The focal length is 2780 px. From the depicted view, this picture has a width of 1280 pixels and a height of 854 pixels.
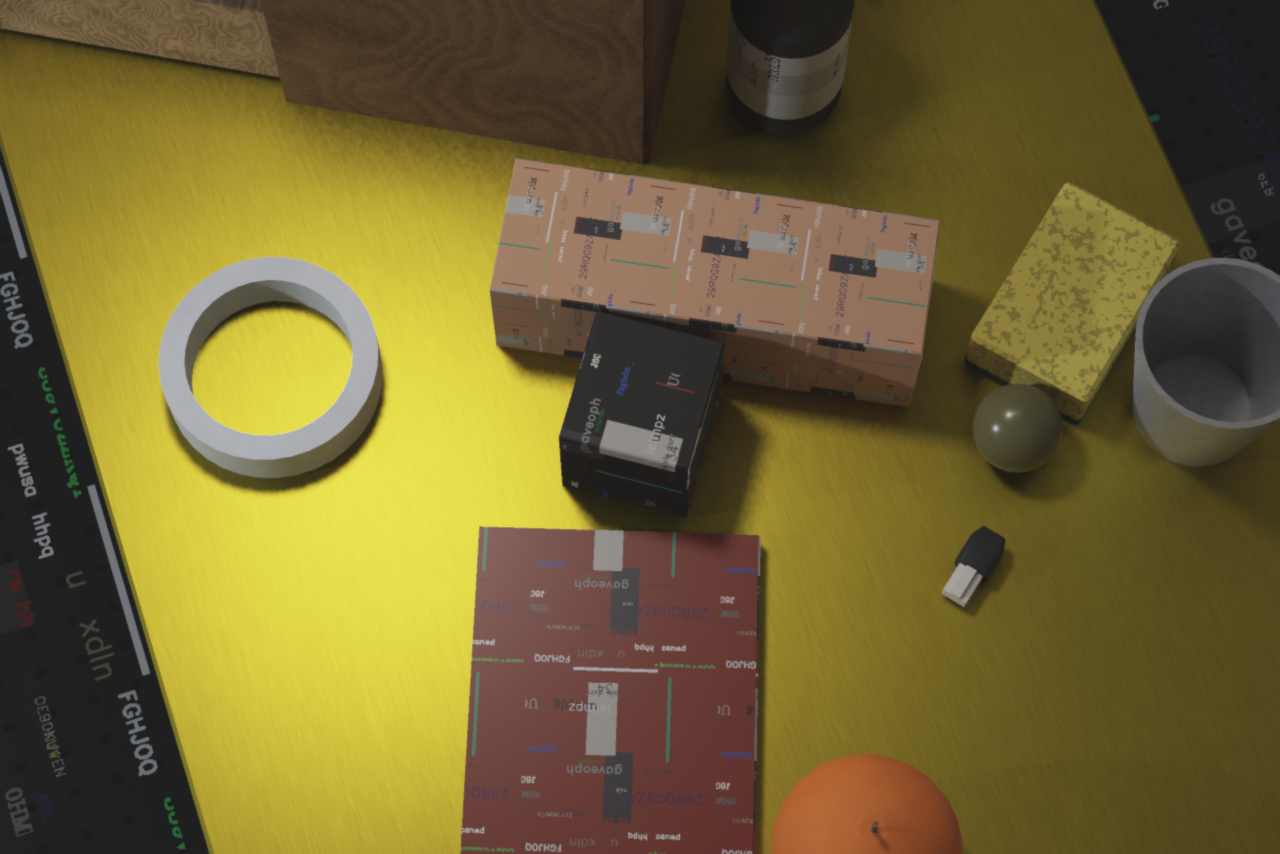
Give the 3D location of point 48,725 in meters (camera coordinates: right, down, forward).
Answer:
(-0.440, 0.222, 2.072)

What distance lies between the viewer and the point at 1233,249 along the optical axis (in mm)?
2213

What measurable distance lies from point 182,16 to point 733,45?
256mm

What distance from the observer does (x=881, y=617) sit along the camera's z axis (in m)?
1.24

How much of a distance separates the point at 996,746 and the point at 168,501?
38.6cm

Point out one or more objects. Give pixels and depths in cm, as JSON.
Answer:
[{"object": "box", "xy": [641, 413], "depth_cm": 120.5}, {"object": "cup", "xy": [1208, 360], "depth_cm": 127.9}]

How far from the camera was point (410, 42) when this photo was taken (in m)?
1.25

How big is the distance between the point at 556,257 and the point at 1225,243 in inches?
43.62

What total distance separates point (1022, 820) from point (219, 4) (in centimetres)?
51.5

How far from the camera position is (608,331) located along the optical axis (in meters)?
1.22

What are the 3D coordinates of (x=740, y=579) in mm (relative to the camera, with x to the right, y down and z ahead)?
(45, 68, 1233)

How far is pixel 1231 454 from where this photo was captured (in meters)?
1.25

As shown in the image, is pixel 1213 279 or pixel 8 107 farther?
pixel 8 107

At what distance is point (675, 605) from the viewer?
1228 millimetres

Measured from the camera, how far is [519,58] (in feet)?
4.08

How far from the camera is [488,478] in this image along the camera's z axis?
4.139 feet

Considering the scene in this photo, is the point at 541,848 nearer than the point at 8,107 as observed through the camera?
Yes
